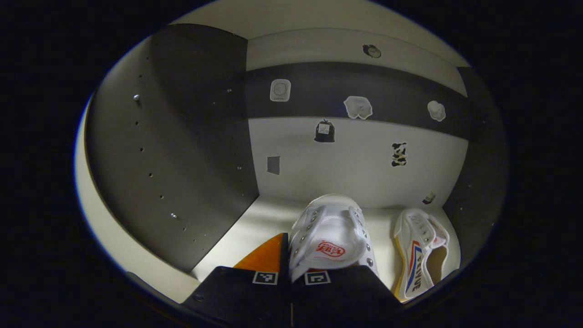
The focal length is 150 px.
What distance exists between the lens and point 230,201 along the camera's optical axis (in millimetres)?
247

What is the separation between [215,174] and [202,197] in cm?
4.6

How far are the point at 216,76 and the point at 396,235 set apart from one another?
17.52 inches

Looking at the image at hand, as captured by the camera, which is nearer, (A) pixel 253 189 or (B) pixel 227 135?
(B) pixel 227 135

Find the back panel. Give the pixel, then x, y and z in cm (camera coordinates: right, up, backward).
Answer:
(355, 168), at (12.4, -0.8, -26.2)

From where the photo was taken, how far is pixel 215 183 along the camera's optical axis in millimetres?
208

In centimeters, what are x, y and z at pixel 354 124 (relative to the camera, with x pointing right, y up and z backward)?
(10.9, 7.8, -22.4)

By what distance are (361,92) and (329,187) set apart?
219 millimetres

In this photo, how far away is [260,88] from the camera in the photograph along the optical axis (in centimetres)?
23.5

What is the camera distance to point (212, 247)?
18.9 centimetres

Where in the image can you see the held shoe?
[331, 234]

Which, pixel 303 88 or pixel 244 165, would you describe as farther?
pixel 244 165

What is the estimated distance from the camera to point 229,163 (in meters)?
0.24

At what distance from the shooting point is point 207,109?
0.17m

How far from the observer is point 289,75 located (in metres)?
0.21

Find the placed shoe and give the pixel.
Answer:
(421, 248)

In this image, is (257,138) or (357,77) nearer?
(357,77)

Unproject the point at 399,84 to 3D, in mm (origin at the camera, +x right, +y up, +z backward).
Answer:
(187, 156, -159)

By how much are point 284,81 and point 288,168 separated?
0.641 ft

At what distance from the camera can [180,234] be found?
128 millimetres
